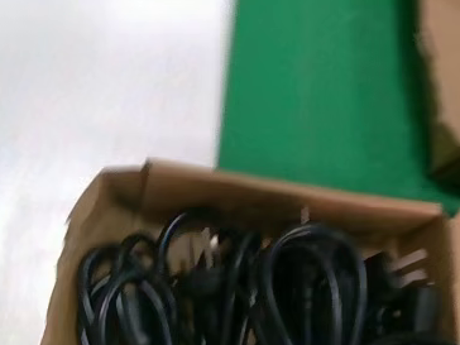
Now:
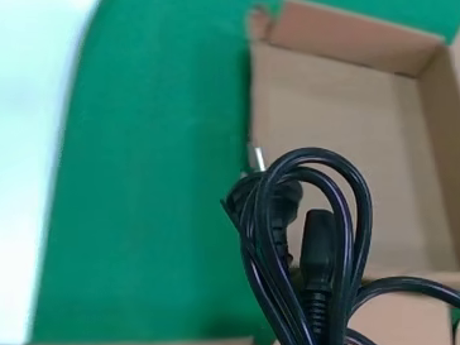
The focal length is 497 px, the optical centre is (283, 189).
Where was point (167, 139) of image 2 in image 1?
[330, 27]
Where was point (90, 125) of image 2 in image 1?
[260, 4]
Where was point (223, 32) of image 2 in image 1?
out of view
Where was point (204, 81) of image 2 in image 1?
out of view
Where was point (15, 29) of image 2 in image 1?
out of view
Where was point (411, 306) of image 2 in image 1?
out of view
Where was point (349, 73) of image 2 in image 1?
out of view
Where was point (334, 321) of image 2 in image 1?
on the gripper
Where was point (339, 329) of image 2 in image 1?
on the gripper
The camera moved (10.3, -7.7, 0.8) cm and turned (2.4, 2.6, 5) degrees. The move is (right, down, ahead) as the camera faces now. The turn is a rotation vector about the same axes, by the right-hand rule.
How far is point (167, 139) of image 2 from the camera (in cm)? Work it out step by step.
In image 1: (330, 27)
Lens distortion: small
With the camera's turn undone = (330, 27) rotated by (-2.4, -2.6, -5) degrees = (294, 48)
Shift in x = 294 - 167 = 127 px
Pixels from centre = 294 - 283 = 11 px
Depth = (focal length * move right - pixels from centre * move ahead) / shift = (497 * 10.3 - 11 * 0.8) / 127 = (5119.1 - 8.8) / 127 = 5110.3 / 127 = 40.2 cm
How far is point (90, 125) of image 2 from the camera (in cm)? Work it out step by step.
In image 1: (260, 4)
Lens distortion: small
With the camera's turn undone = (260, 4) rotated by (-2.4, -2.6, -5) degrees = (223, 30)
Shift in x = 223 - 90 = 133 px
Pixels from centre = 223 - 283 = -60 px
Depth = (focal length * move right - pixels from centre * move ahead) / shift = (497 * 10.3 - (-60) * 0.8) / 133 = (5119.1 - (-48)) / 133 = 5167.1 / 133 = 38.9 cm
